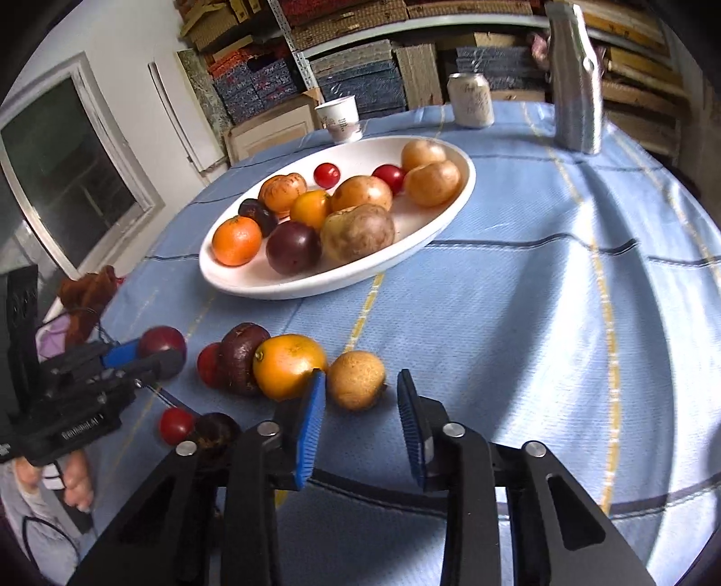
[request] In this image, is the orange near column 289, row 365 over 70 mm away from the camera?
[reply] Yes.
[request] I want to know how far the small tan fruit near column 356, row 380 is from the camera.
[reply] ~116 mm.
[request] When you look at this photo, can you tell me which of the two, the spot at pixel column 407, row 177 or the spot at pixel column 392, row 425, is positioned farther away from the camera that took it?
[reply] The spot at pixel column 407, row 177.
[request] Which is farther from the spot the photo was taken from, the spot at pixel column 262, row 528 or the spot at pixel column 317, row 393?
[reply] The spot at pixel column 317, row 393.
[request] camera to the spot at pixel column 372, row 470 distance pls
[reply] ~107 mm.
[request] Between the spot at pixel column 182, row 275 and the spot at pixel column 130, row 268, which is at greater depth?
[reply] The spot at pixel column 130, row 268.
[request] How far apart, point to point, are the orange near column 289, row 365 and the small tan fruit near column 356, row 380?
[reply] ~31 mm.
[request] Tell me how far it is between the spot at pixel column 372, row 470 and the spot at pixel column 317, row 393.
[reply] ~46 mm.
